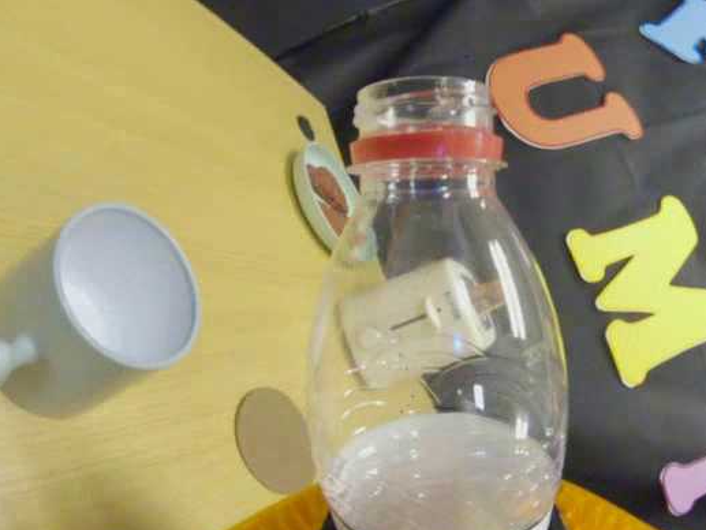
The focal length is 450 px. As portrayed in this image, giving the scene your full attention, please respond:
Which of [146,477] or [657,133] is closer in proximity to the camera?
[146,477]

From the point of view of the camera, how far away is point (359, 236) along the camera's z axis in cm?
9.8

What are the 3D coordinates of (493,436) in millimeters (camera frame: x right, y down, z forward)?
(28, 41, 83)

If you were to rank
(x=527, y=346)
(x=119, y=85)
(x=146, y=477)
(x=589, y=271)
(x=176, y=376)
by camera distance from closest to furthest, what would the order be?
1. (x=527, y=346)
2. (x=146, y=477)
3. (x=176, y=376)
4. (x=119, y=85)
5. (x=589, y=271)

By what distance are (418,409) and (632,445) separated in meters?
0.87

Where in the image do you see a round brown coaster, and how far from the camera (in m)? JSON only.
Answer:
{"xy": [275, 439], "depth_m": 0.324}

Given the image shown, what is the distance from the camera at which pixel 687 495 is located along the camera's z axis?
61.5 centimetres

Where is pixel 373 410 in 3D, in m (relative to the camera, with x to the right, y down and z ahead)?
(0.003, 0.035, 0.089)

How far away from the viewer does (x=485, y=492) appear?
0.08 m

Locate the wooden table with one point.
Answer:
(8,130)

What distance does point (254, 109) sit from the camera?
2.081 ft

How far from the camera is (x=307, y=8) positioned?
888mm

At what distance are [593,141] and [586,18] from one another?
42.8 cm

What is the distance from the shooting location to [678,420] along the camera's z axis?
2.159ft

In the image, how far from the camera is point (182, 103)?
18.05 inches

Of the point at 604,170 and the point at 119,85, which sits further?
the point at 604,170

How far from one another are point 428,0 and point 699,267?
3.159ft

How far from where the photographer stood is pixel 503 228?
0.09 m

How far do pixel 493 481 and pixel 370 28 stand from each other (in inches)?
45.30

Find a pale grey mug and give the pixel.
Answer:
[97, 308]

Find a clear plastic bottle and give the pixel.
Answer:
(439, 376)
